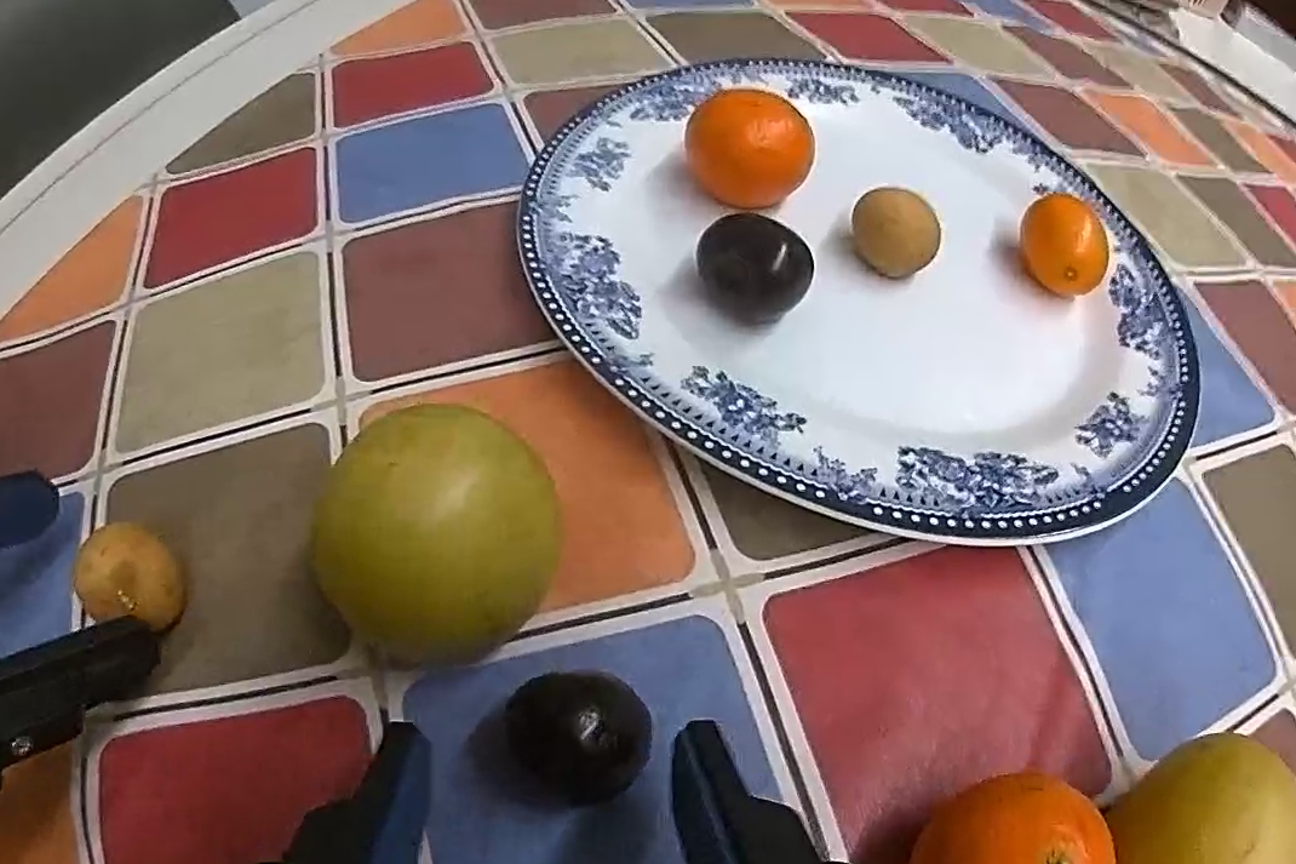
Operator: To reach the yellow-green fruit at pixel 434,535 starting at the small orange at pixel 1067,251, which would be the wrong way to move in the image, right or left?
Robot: right
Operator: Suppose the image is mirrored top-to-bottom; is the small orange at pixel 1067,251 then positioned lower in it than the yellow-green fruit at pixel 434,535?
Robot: yes
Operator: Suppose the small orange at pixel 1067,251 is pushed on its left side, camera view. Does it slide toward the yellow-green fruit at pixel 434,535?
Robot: no
